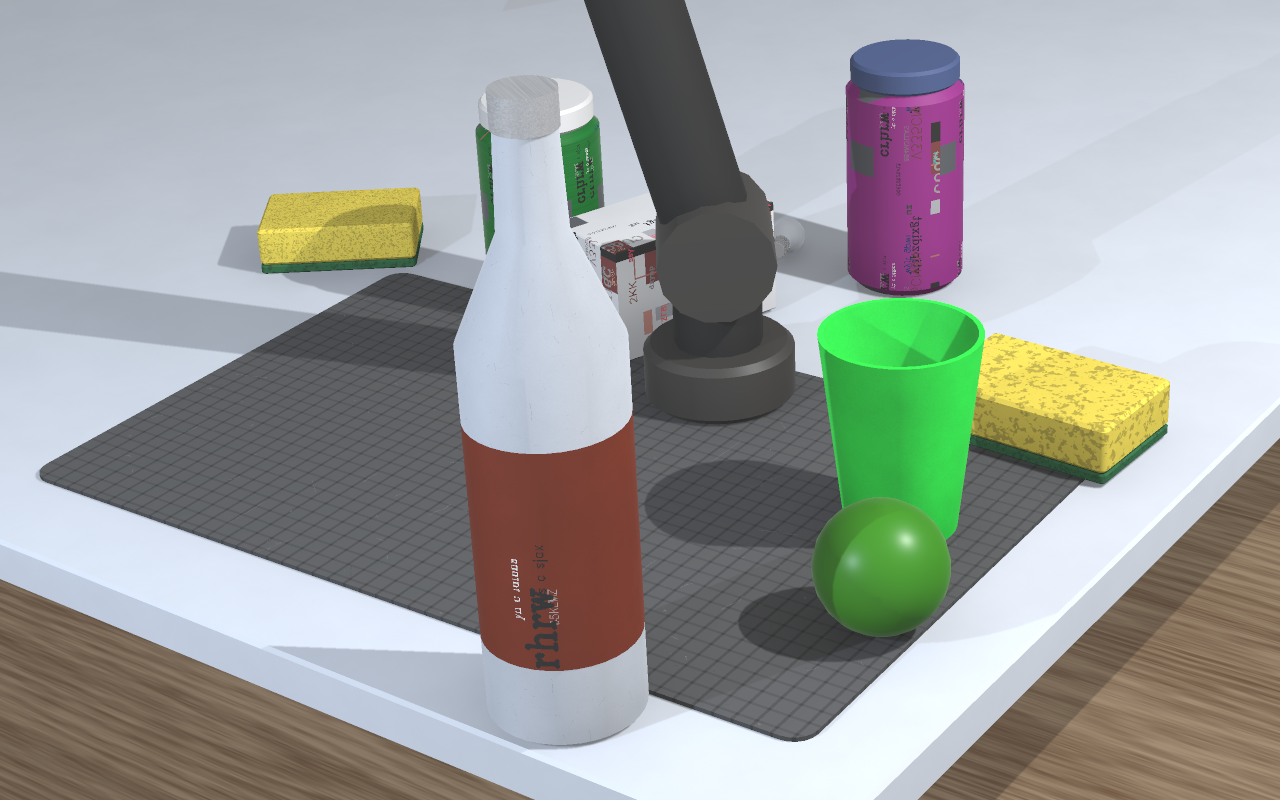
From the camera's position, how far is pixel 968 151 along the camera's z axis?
5.664 feet

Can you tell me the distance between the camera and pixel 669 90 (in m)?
1.29

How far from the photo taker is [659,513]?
127.2 centimetres

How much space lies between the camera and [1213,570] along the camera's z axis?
2378 millimetres

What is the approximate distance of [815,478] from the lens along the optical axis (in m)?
1.30

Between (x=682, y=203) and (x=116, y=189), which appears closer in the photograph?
(x=682, y=203)

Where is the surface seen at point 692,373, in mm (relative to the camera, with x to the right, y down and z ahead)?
(30, -15, 1347)

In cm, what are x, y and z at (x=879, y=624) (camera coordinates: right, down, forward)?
(11.3, 10.6, 112.6)

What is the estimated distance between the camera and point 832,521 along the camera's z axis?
114.0cm

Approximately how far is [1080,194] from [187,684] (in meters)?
1.06

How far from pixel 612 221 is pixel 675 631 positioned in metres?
0.36

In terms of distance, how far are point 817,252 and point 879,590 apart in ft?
1.63

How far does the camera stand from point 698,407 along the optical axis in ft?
4.44

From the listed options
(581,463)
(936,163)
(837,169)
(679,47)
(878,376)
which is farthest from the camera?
(837,169)

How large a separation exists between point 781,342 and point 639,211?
0.15 metres

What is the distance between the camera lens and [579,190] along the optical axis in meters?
1.46

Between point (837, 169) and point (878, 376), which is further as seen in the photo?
point (837, 169)
